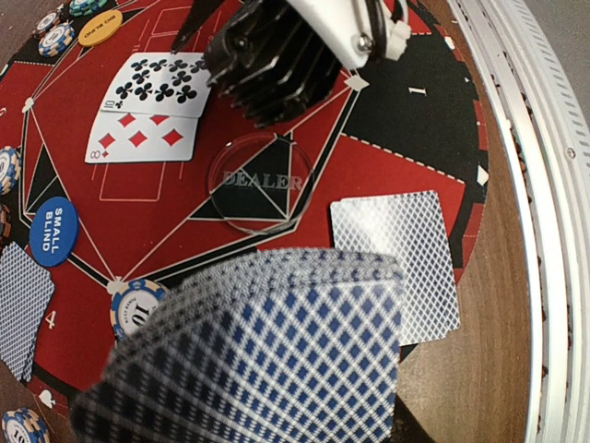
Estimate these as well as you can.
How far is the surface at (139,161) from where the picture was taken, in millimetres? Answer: Somewhere near 180 millimetres.
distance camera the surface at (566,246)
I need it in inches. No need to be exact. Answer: Around 7 inches.
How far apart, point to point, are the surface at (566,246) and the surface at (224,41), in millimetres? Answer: Roughly 254 millimetres in a straight line.
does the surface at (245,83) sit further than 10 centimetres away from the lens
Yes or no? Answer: No
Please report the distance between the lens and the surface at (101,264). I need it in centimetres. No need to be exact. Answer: Roughly 16 centimetres from the viewpoint.
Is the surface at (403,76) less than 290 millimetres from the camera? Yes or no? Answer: Yes
